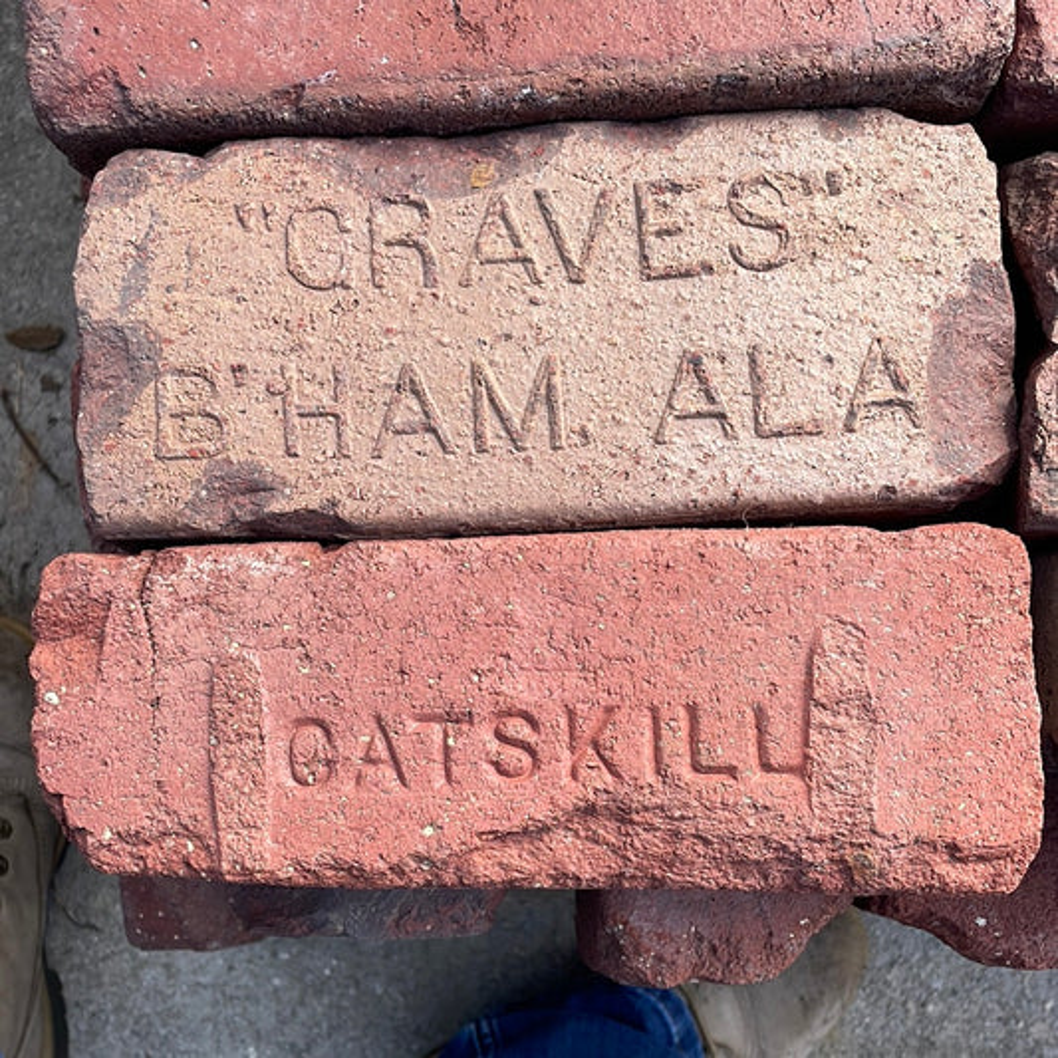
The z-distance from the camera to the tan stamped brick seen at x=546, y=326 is 30.9 cm.
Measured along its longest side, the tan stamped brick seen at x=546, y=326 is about 19.5 cm.
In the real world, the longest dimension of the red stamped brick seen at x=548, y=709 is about 20.6 cm.
